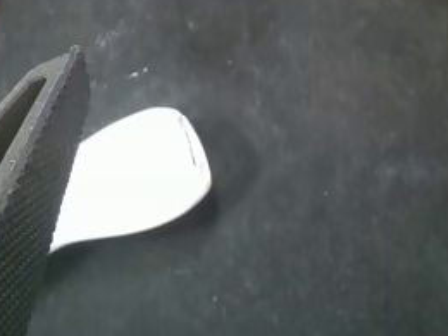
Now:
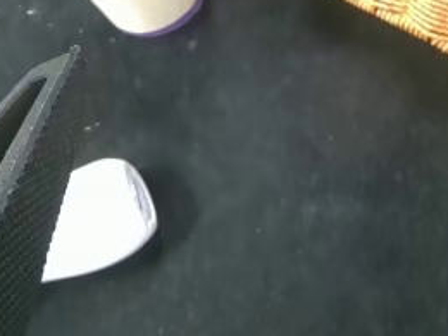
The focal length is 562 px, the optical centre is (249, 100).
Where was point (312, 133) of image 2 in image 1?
[390, 85]
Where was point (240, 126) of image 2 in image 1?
[306, 75]
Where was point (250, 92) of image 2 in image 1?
[318, 37]
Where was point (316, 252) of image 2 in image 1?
[392, 220]
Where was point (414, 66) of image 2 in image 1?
out of view
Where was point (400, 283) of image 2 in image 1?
out of view
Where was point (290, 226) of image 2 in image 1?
[362, 189]
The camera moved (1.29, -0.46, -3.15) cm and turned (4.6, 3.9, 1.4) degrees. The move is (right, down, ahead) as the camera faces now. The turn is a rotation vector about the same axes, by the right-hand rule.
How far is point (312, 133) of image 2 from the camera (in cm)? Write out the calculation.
Match in image 1: (390, 85)
Lens distortion: small
Without the rotation = (390, 85) rotated by (-4.6, -3.9, -1.4) degrees = (350, 127)
Parallax in x = 350 - 312 = 38 px
Pixels from centre = 350 - 249 = 101 px
Depth = (focal length × move right - pixels from centre × move ahead) / parallax = (562 × 1.29 - 101 × (-3.15)) / 38 = (724.98 - (-318.15)) / 38 = 1043.13 / 38 = 27.5 cm
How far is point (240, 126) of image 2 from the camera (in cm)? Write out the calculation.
Match in image 1: (306, 75)
Lens distortion: small
Without the rotation = (306, 75) rotated by (-4.6, -3.9, -1.4) degrees = (267, 119)
Parallax in x = 267 - 240 = 27 px
Pixels from centre = 267 - 249 = 18 px
Depth = (focal length × move right - pixels from centre × move ahead) / parallax = (562 × 1.29 - 18 × (-3.15)) / 27 = (724.98 - (-56.7)) / 27 = 781.68 / 27 = 29.0 cm
